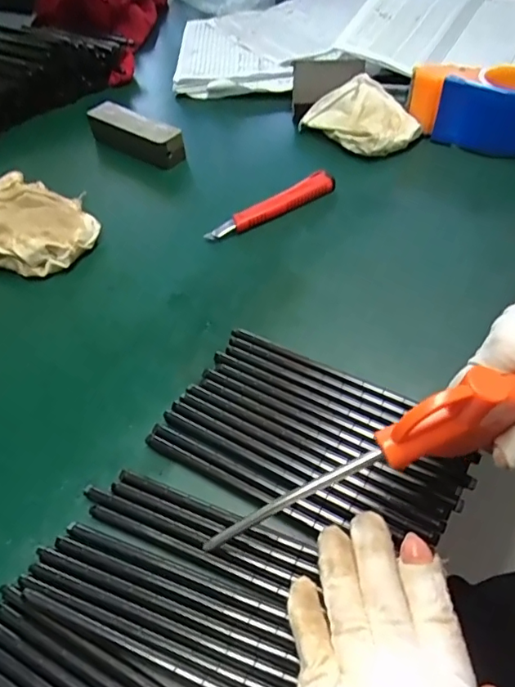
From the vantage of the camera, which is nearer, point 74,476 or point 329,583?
point 329,583

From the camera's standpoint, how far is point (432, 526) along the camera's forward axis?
0.911ft

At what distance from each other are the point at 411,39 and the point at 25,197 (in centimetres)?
53.3

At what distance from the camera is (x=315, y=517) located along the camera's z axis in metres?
0.284

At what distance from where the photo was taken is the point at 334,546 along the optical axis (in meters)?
0.262

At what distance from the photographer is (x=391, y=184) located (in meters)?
0.508

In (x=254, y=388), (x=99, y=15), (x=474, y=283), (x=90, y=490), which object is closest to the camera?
(x=90, y=490)

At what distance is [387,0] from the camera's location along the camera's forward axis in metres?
0.694

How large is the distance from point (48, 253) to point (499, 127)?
0.426 m

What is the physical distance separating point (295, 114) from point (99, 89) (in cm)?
28.0

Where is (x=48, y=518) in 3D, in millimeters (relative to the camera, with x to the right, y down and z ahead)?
(-120, 100, 301)

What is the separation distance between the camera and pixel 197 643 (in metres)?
0.250

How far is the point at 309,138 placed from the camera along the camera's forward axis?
22.45 inches

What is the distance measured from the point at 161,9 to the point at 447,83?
59.0 centimetres

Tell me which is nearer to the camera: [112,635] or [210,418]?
[112,635]

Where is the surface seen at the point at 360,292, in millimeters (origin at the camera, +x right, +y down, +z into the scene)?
(81, -40, 414)

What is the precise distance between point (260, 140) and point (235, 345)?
1.150ft

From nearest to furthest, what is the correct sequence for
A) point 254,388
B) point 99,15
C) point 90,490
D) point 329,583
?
point 329,583 → point 90,490 → point 254,388 → point 99,15

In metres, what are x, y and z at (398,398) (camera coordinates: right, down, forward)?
(0.088, 0.035, 0.329)

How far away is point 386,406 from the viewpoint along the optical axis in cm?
32.6

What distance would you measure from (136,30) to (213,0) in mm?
145

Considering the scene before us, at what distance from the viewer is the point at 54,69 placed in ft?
2.105

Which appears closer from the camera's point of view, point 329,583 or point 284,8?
point 329,583
